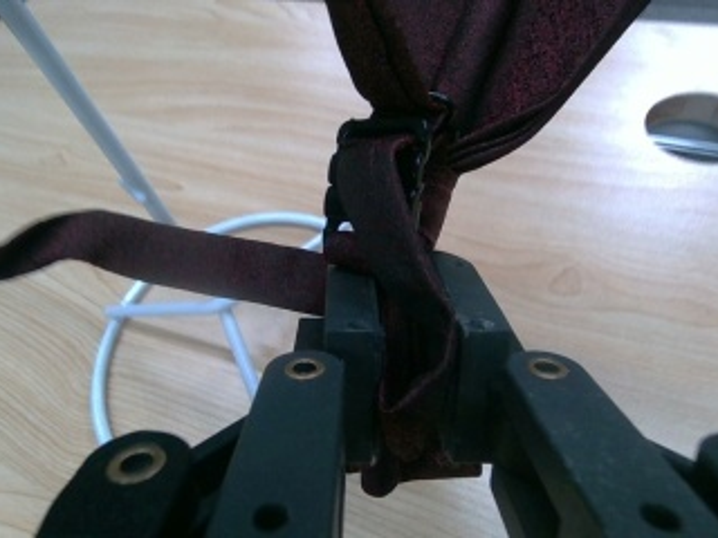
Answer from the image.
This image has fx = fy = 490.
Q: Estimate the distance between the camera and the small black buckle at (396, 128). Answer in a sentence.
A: The distance from the camera to the small black buckle at (396, 128) comes out to 91mm.
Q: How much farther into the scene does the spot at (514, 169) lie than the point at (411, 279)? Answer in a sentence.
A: Relative to the point at (411, 279), the spot at (514, 169) is further back by 146mm.
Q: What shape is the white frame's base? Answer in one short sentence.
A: It is a round ring.
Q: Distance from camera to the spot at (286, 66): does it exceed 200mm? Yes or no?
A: yes
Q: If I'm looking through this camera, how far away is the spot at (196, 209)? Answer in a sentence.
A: The camera depth at the spot at (196, 209) is 255mm.
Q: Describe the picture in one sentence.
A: A black robot gripper holds a dark maroon fabric strap with a black buckle above a light wooden table, with a white wire frame behind it.
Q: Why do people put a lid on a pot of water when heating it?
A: To make it boil faster
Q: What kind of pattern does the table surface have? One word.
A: Woodgrain
